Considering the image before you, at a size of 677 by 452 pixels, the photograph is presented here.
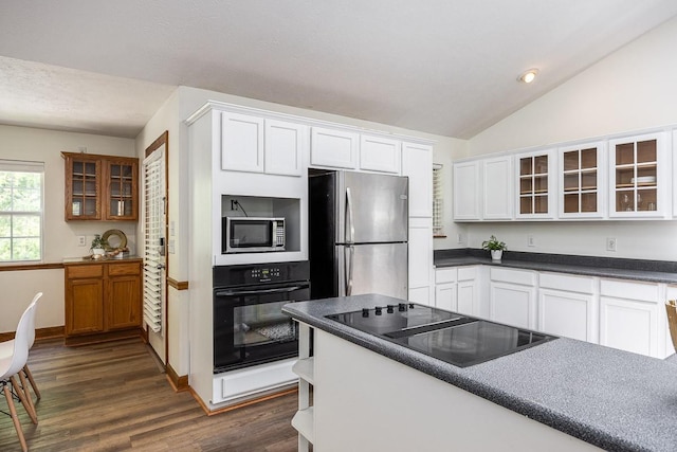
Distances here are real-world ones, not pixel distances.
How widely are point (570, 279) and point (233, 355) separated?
3.15 meters

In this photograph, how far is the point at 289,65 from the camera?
10.5ft

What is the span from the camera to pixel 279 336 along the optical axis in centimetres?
303

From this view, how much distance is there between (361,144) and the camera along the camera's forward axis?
349 centimetres

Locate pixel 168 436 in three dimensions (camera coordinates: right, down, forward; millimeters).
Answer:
(-1098, 1361, 2504)

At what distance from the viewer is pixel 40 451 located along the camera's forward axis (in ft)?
7.69

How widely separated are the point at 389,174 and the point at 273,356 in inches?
75.0

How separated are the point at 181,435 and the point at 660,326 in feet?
12.1

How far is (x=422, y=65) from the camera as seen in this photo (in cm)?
357

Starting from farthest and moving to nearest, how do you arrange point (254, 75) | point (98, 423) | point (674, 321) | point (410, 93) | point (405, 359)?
1. point (410, 93)
2. point (254, 75)
3. point (98, 423)
4. point (405, 359)
5. point (674, 321)

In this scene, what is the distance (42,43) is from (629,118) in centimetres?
504

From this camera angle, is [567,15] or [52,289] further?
[52,289]

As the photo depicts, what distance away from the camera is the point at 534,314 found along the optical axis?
4.00 m

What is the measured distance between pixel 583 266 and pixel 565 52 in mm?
2162

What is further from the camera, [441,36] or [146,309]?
[146,309]

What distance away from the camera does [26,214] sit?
4.59 m

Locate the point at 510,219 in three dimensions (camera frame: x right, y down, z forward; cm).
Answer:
(201, -7, 453)

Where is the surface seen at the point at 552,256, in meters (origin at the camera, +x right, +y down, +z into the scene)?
(2.44, 0.35, 4.41)

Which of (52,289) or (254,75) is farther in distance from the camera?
(52,289)

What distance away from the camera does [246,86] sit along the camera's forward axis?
11.0ft

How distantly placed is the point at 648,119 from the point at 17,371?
549 cm

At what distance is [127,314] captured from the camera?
15.1ft

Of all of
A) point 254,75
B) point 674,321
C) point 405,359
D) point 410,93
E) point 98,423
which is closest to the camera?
point 674,321
